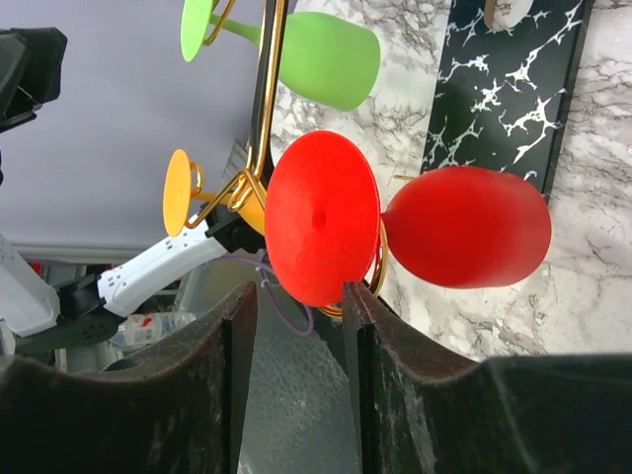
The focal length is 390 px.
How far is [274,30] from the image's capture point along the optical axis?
0.742 ft

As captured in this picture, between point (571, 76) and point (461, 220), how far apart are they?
0.241m

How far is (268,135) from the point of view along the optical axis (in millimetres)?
238

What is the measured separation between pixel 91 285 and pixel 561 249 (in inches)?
23.88

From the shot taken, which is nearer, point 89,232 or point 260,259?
point 260,259

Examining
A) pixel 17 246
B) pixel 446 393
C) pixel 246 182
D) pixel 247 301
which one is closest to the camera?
pixel 446 393

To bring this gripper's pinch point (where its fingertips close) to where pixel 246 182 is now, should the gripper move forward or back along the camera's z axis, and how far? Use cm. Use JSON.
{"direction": "forward", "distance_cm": 10.2}

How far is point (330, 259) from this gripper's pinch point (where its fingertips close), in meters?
0.017

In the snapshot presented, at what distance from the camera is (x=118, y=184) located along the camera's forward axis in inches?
30.57

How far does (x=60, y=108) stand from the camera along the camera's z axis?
25.58 inches

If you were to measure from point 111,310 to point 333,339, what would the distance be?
33.3 centimetres

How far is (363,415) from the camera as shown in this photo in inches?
3.65

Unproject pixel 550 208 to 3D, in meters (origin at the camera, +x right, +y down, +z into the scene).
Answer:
(0.217, -0.028, 0.359)

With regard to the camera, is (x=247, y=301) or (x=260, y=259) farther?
(x=260, y=259)

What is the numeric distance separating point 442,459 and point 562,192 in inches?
14.77

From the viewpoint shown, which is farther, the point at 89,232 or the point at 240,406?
the point at 89,232

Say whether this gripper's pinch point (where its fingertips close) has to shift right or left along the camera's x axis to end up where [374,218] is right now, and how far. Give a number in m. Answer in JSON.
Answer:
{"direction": "right", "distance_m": 0.027}

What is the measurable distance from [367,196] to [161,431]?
0.103 meters

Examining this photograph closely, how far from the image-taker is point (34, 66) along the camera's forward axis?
1.003 ft

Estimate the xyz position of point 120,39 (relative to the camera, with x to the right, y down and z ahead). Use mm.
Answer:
(-326, -329, 636)

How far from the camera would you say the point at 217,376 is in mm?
85

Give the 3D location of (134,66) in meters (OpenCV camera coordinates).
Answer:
(-0.318, -0.299, 0.669)

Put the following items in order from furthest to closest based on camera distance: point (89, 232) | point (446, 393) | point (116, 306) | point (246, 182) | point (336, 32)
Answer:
point (89, 232) > point (116, 306) > point (336, 32) > point (246, 182) > point (446, 393)

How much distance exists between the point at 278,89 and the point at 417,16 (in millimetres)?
312

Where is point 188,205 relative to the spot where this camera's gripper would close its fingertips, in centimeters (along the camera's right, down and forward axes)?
(-9.5, -4.4, 15.5)

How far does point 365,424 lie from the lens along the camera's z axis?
0.089 m

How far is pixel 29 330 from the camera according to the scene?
52.5cm
